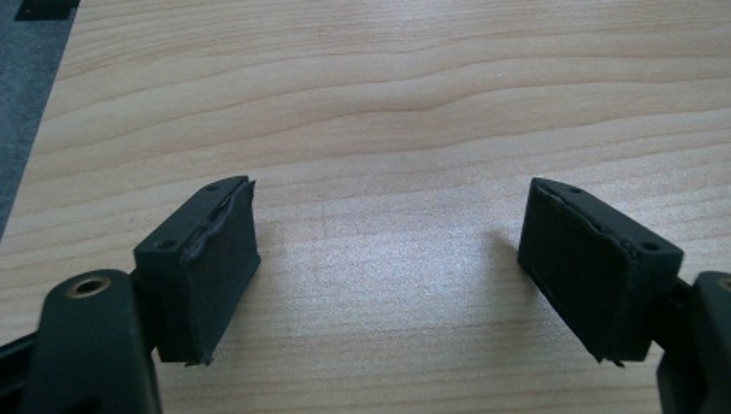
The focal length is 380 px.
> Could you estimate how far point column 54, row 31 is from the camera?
~41.9 inches
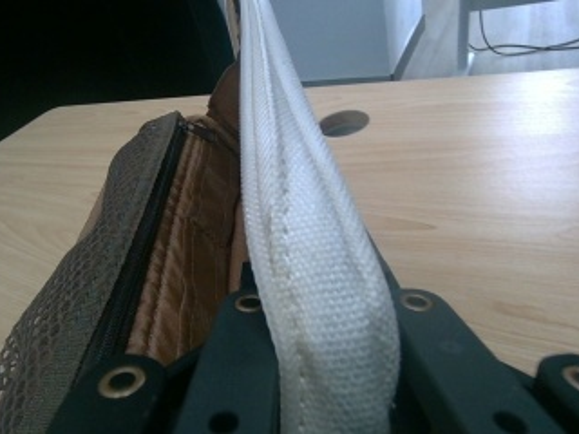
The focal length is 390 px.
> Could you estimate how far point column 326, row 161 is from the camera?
~3.2 inches
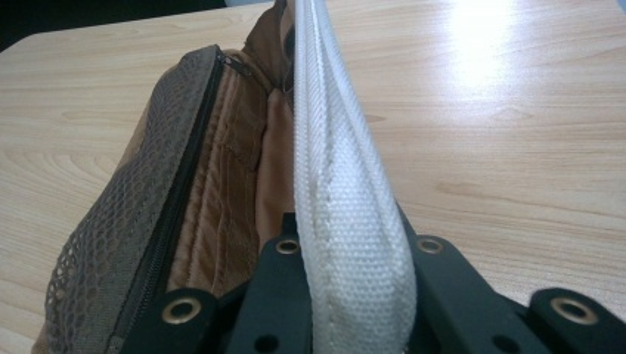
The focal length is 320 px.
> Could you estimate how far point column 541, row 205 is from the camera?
~5.8 inches
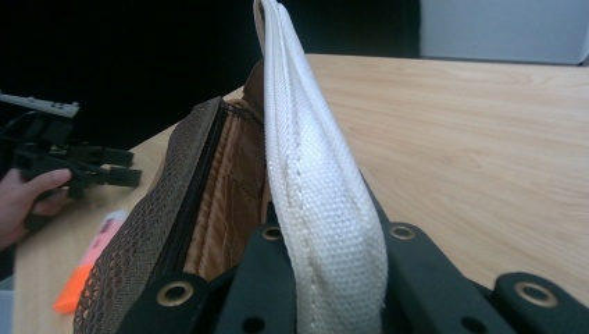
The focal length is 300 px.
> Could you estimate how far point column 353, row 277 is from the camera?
~2.5 inches
